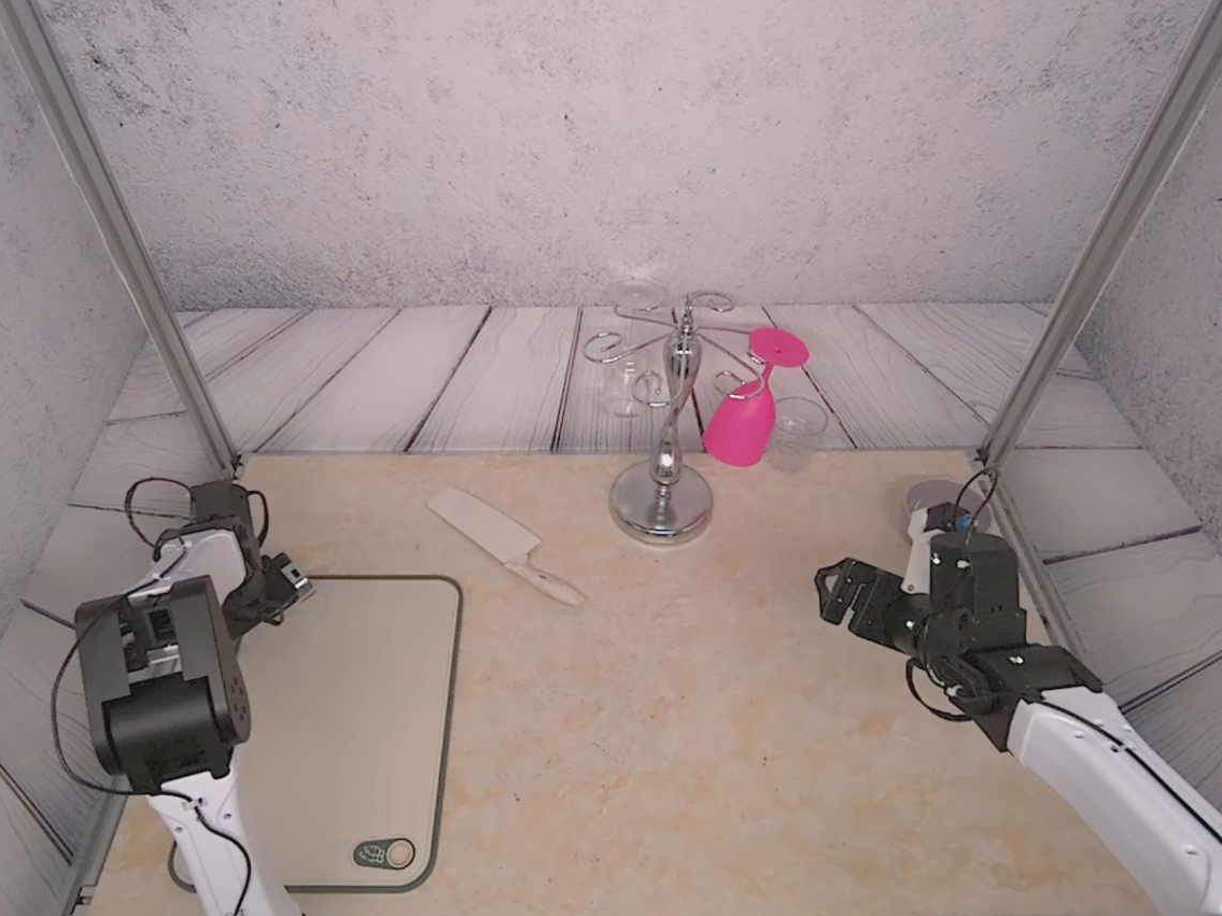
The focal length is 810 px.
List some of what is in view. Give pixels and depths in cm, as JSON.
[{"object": "silver glass holder stand", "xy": [663, 503], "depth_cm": 116.5}, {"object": "pink plastic wine glass", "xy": [739, 431], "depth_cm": 105.1}, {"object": "clear plastic cup", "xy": [799, 421], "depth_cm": 122.1}]
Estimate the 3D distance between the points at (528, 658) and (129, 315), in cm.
66.4
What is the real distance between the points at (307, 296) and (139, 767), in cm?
69.0
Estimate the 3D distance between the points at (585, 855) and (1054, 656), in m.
0.496
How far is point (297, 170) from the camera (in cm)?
94.5
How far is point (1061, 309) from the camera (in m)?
1.066
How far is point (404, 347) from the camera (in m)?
1.130
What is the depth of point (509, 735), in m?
0.946
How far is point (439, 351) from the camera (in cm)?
113.2
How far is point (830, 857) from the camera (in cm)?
85.7
